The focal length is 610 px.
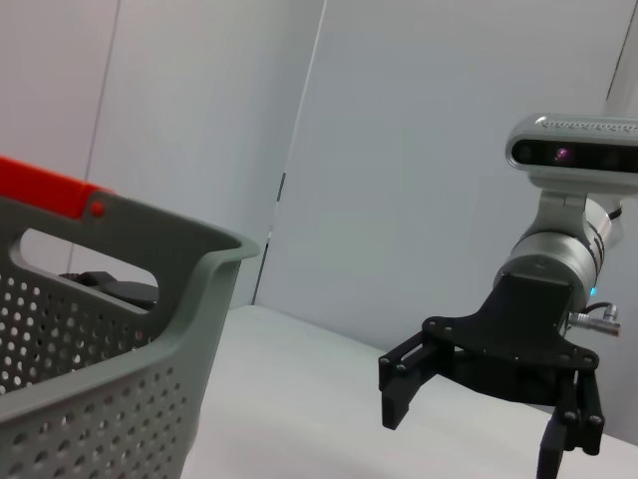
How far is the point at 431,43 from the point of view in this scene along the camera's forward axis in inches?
32.41

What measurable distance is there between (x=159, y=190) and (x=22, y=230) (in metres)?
0.26

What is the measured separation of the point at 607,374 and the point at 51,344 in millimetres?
676

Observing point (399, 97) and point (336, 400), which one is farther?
point (399, 97)

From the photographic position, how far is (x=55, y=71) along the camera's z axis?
47.6cm

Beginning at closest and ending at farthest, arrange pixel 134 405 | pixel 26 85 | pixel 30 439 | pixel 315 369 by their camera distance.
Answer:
pixel 30 439
pixel 134 405
pixel 26 85
pixel 315 369

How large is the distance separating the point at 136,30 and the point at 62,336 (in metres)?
0.30

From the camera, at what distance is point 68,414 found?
20.5cm

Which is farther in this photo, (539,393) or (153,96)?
(153,96)

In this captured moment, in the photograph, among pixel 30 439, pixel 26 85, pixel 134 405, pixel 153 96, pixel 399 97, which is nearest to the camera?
pixel 30 439

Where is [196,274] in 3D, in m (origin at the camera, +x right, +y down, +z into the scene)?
(-0.048, 0.013, 0.254)

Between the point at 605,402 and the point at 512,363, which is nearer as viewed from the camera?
the point at 512,363

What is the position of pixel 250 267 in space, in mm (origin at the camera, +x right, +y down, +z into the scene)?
(-90, 35, 885)

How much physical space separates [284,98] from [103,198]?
50.8cm

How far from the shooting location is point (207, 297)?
265mm

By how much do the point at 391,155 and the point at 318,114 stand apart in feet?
0.40

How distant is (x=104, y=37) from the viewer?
0.51 meters

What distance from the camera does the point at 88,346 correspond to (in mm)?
369

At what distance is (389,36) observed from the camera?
840mm

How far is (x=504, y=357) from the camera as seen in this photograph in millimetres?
356

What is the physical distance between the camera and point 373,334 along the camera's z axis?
863 mm

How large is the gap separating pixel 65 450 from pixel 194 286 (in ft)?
0.25

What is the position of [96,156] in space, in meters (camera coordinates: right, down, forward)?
(-0.191, -0.077, 0.541)
